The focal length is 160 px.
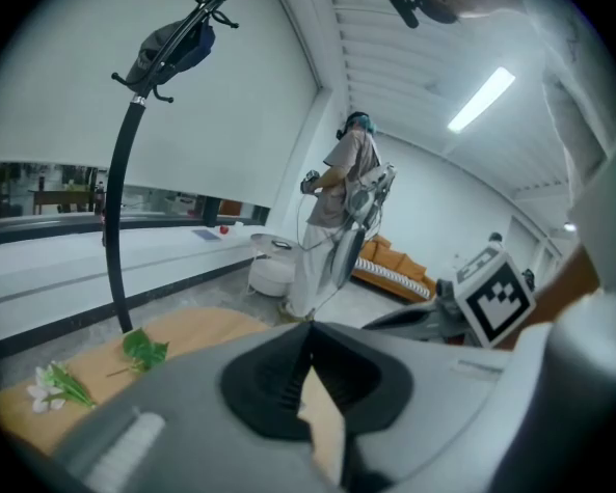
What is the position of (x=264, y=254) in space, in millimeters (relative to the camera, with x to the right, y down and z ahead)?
(-540, 103, 1897)

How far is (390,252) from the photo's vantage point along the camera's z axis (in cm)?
255.4

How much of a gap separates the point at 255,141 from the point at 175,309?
1.499 meters

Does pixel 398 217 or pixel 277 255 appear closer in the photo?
pixel 277 255

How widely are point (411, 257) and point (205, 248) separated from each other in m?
3.073

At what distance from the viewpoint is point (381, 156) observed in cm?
249.5

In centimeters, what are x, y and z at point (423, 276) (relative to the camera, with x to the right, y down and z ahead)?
(201.6, 52.8, 238.2)

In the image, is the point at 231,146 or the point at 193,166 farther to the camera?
the point at 231,146

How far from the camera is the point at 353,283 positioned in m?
2.366

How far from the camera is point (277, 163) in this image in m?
1.716

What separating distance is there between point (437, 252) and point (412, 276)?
2.331 feet

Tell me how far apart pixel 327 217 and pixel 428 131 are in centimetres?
288.8

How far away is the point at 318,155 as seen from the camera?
217.8 cm

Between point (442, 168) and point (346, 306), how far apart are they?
300.1 centimetres

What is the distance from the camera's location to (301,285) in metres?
1.032

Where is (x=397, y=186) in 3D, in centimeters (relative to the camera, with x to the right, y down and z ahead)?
(160.0, -107.5, 250.1)

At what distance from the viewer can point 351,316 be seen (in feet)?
4.984

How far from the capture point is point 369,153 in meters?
0.822

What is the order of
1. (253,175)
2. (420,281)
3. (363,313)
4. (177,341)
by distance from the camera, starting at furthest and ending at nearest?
(420,281) → (363,313) → (253,175) → (177,341)

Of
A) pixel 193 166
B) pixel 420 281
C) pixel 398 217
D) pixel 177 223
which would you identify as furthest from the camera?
pixel 398 217

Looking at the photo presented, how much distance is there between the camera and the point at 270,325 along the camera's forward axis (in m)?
1.023

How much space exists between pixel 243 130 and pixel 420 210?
290.6cm
